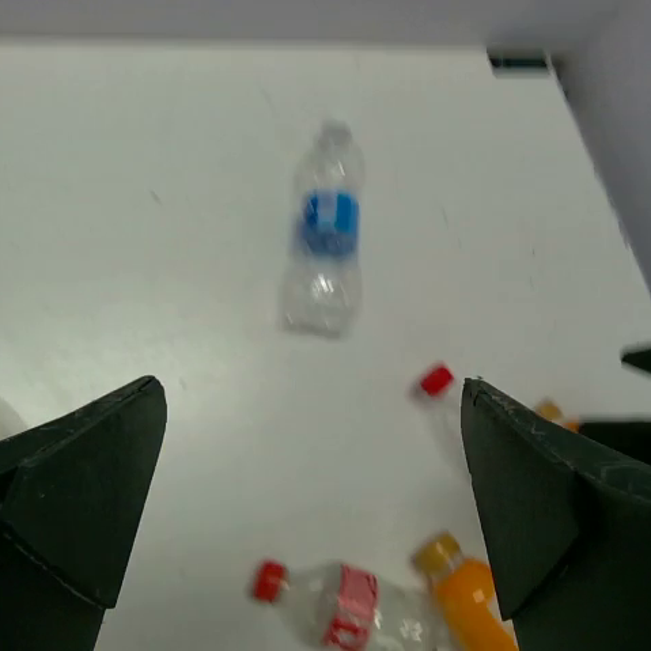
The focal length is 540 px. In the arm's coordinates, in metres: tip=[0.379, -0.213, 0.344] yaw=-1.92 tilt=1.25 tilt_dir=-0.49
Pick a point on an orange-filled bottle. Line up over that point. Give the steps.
Orange-filled bottle: at (462, 582)
Going straight down, the gripper lands at: (171, 472)
Offset right in the image ≈ 0.242 m
Offset up in the image ≈ -0.086 m
Image right, in the arm's axes = (cos(yaw), sin(yaw)) = (cos(-1.92), sin(-1.92)) = (-0.342, -0.940)
Image up, in the arm's axes = (-sin(yaw), cos(yaw)) = (0.940, -0.342)
Move = offset right * image right + offset up * image up = 0.242 * (-0.342, -0.940) + (-0.086) * (0.940, -0.342) = (-0.164, -0.198) m
Goal = tip + move = (0.379, -0.213) + (-0.164, -0.198) = (0.215, -0.411) m
Length of the move = sqrt((-0.164)^2 + (-0.198)^2) = 0.257 m
Already lined up (within 0.02 m)? 0.257 >= 0.02, so no
